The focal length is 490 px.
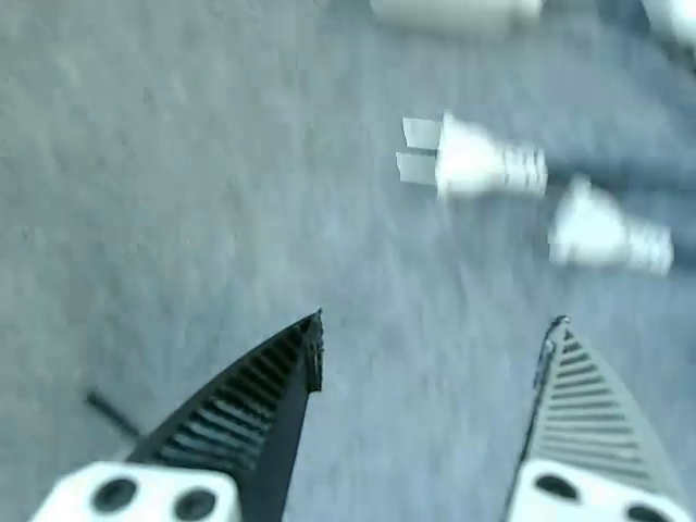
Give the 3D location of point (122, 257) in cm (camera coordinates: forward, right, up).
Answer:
(24.0, -10.9, 0.3)

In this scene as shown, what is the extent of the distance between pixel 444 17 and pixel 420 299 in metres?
0.11

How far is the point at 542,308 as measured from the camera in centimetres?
19.6

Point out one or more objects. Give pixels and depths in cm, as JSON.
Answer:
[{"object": "plugs", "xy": [468, 168], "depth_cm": 19.2}]

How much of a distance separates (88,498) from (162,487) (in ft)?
0.03

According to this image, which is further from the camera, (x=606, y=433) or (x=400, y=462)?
(x=400, y=462)

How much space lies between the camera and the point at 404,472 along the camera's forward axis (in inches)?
8.85

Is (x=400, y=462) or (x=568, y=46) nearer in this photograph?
(x=568, y=46)

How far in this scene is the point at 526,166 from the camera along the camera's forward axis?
0.19 m

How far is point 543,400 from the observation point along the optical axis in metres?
0.10

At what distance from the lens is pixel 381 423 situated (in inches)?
8.78

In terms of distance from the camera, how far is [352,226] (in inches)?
8.20

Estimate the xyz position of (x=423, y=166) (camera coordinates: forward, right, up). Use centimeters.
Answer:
(19.6, 3.1, 3.8)

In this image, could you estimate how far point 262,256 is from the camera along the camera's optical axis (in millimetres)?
221

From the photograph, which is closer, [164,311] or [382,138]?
[382,138]

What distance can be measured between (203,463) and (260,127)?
0.16 m

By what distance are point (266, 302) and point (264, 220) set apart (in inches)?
1.50

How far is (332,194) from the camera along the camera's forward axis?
8.17 inches
